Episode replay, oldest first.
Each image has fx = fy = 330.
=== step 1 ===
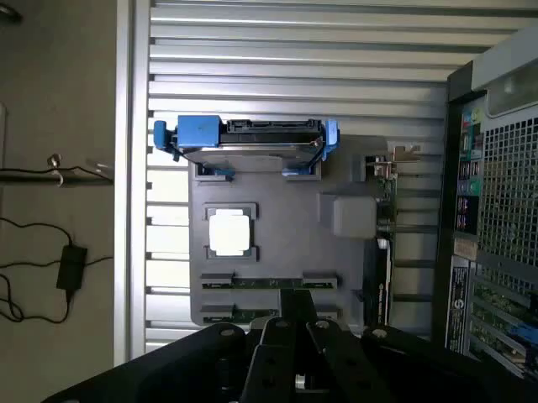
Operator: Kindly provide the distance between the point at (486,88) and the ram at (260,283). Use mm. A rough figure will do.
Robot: 287
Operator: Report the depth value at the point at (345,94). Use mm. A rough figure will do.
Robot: 364
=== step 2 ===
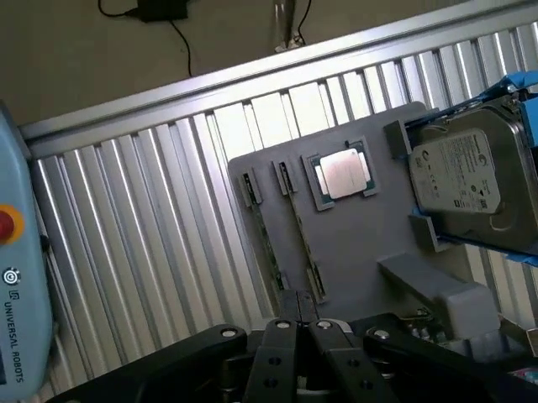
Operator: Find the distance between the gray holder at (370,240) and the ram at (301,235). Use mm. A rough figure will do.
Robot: 70
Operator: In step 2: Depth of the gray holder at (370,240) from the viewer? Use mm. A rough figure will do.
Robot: 335
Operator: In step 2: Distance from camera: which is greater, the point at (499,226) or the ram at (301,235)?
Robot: ram at (301,235)
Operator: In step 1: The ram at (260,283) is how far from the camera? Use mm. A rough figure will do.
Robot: 360
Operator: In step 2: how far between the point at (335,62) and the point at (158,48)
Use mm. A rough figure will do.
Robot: 1026
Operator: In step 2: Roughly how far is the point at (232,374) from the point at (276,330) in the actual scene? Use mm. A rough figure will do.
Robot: 18
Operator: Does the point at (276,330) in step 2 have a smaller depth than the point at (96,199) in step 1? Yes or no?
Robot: Yes
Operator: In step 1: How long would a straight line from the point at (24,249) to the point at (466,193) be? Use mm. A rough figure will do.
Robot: 1462
